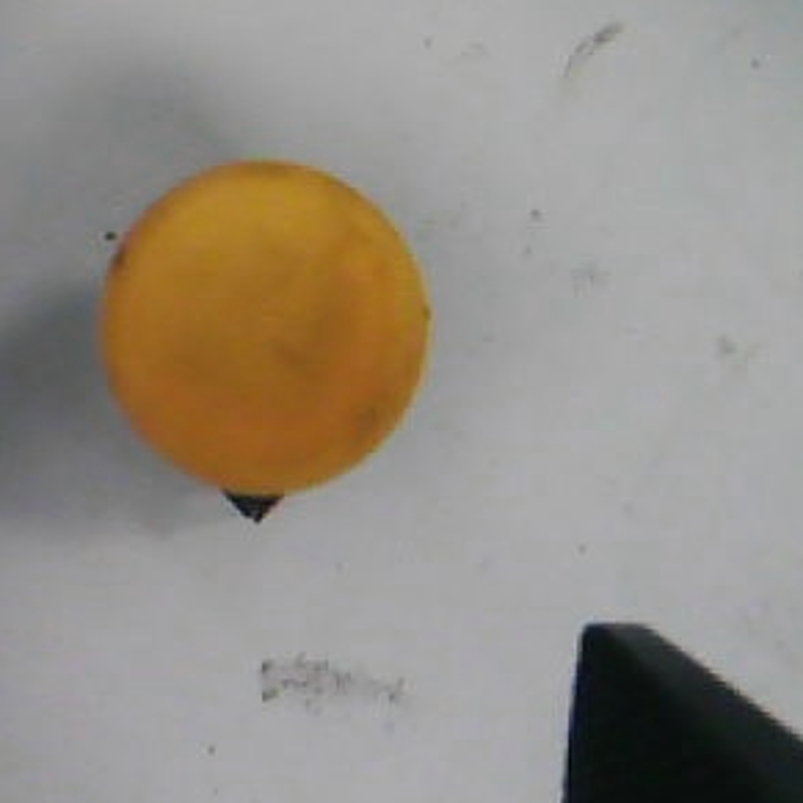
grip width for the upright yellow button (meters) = 0.038
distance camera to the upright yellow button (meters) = 0.153
